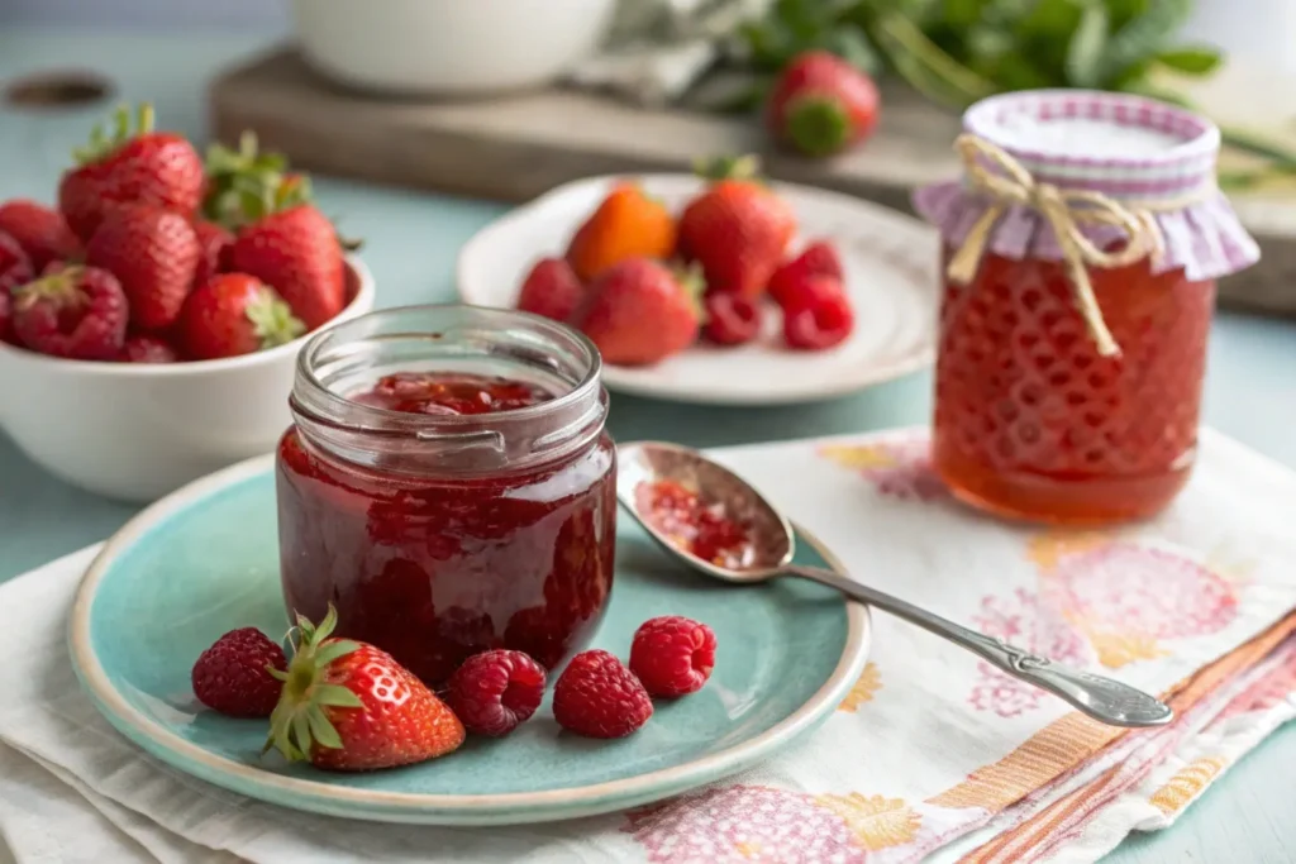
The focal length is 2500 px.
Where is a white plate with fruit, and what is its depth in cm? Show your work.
Pixel: (747, 270)
Endpoints: (463, 254), (933, 309)
Size in pixels = √((933 − 463)² + (309 − 254)²) = 473 px
True size ≈ 15.5 cm
Distance from the camera = focal length × true size / size in pixels = 2500 × 15.5 / 473 = 81.9 cm
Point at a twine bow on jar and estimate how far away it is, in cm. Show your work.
Pixel: (1061, 220)
Endpoints: (954, 146), (1128, 265)
Size in pixels = √((1128 − 954)² + (265 − 146)²) = 211 px
True size ≈ 5.5 cm
Distance from the camera = focal length × true size / size in pixels = 2500 × 5.5 / 211 = 65.2 cm
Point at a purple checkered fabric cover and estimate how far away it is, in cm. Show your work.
Pixel: (1102, 172)
Endpoints: (922, 187), (1228, 201)
Size in pixels = √((1228 − 922)² + (201 − 187)²) = 306 px
True size ≈ 8.1 cm
Distance from the camera = focal length × true size / size in pixels = 2500 × 8.1 / 306 = 66.2 cm
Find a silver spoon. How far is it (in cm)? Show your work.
Pixel: (780, 562)
Endpoints: (616, 457), (1166, 721)
Size in pixels = √((1166 − 616)² + (721 − 457)²) = 610 px
True size ≈ 15.3 cm
Distance from the camera = focal length × true size / size in pixels = 2500 × 15.3 / 610 = 62.7 cm
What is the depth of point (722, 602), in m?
0.624
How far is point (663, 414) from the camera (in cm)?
76.9
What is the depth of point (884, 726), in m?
0.587
